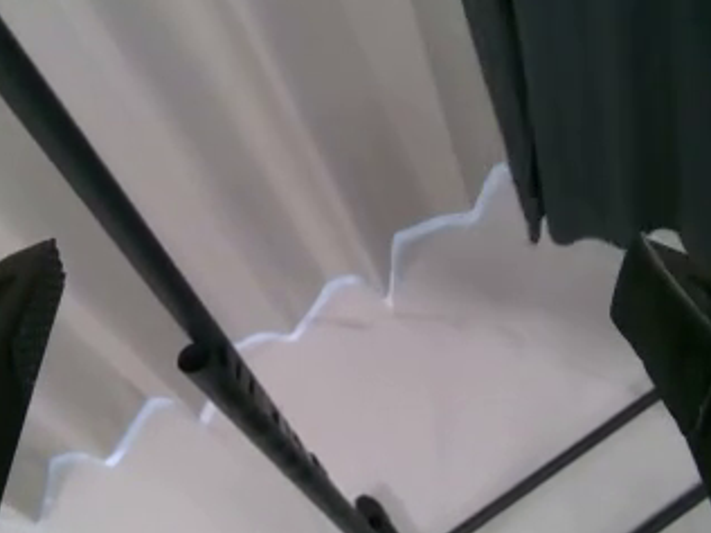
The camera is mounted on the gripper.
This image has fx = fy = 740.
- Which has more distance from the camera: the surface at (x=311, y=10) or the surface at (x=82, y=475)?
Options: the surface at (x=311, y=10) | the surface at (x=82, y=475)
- the surface at (x=82, y=475)
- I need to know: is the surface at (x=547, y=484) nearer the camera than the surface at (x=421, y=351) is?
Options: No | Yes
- Yes
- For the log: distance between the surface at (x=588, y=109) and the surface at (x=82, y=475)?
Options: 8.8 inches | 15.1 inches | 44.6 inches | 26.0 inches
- 44.6 inches
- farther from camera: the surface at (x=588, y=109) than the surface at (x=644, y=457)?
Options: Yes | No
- No
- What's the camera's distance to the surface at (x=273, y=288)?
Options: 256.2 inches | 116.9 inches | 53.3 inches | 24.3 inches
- 53.3 inches
